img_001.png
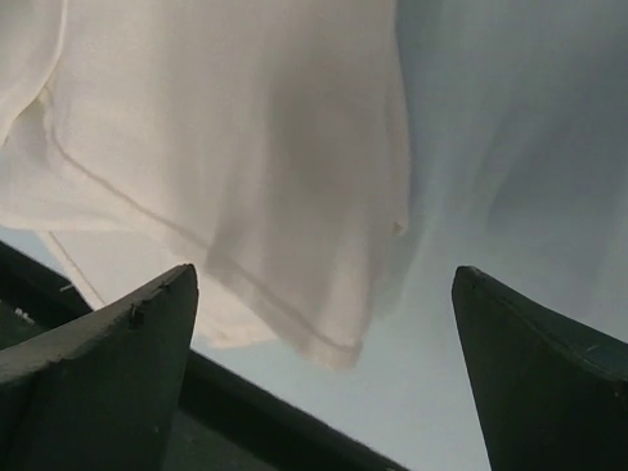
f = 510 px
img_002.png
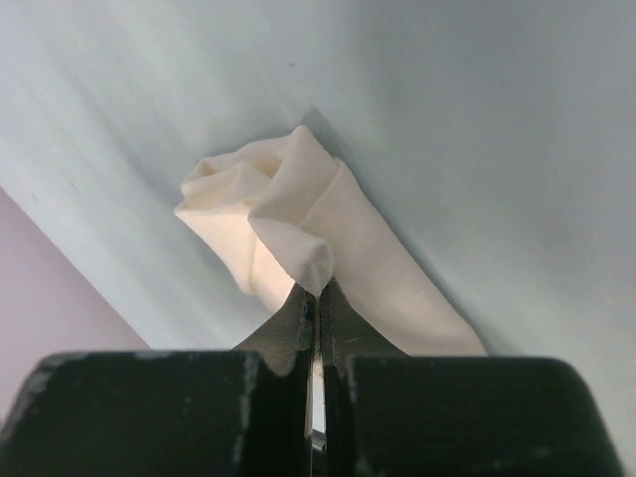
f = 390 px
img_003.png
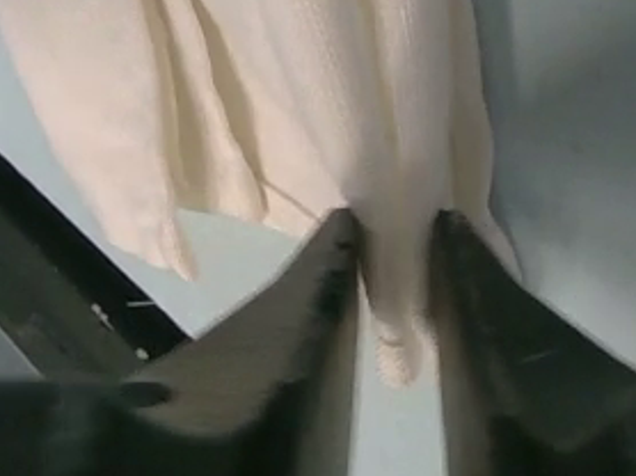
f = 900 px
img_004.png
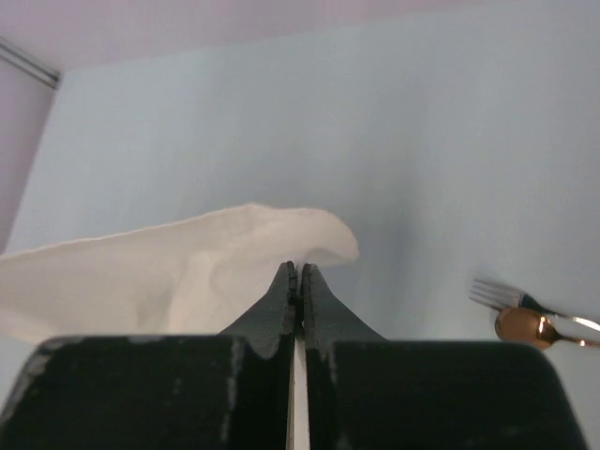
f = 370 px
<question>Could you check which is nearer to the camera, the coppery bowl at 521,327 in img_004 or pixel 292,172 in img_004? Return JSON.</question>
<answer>{"answer": "coppery bowl at 521,327 in img_004"}</answer>
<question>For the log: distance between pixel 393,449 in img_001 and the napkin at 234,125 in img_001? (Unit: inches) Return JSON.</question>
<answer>{"answer_in": 5.7}</answer>
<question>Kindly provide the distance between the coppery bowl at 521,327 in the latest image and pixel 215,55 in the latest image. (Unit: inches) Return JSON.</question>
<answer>{"answer_in": 23.0}</answer>
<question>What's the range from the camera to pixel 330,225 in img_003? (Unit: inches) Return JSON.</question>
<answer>{"answer_in": 5.3}</answer>
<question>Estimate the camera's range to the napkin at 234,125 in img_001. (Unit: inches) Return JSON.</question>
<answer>{"answer_in": 6.7}</answer>
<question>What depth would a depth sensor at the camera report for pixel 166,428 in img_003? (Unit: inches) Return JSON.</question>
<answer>{"answer_in": 1.7}</answer>
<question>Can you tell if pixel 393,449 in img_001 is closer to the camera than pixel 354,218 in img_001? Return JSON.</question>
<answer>{"answer": false}</answer>
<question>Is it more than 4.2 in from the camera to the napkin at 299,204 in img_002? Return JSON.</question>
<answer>{"answer": true}</answer>
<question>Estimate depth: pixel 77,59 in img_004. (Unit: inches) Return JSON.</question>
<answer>{"answer_in": 29.1}</answer>
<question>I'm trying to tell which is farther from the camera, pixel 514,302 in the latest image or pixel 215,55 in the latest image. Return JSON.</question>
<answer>{"answer": "pixel 215,55 in the latest image"}</answer>
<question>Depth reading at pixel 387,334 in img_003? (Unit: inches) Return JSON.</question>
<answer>{"answer_in": 6.4}</answer>
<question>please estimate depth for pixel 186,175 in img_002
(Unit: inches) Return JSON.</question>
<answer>{"answer_in": 8.8}</answer>
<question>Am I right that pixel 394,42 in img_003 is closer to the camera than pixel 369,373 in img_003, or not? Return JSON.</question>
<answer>{"answer": true}</answer>
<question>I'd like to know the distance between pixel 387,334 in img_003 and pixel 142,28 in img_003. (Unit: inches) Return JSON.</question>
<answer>{"answer_in": 3.6}</answer>
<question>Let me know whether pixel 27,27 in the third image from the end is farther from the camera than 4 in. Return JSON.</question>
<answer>{"answer": true}</answer>
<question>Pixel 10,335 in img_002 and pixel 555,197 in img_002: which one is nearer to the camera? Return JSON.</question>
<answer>{"answer": "pixel 555,197 in img_002"}</answer>
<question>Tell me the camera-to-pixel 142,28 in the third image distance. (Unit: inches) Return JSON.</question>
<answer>{"answer_in": 7.9}</answer>
